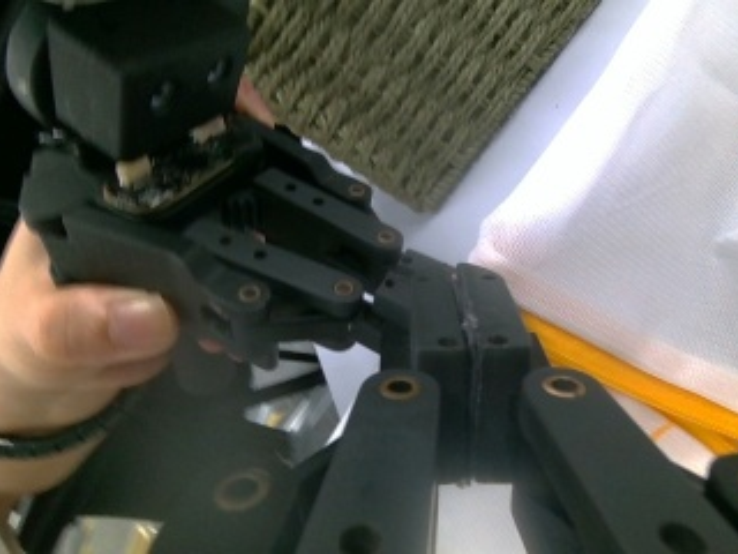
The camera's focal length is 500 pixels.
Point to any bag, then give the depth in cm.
(704, 231), 14.0 centimetres
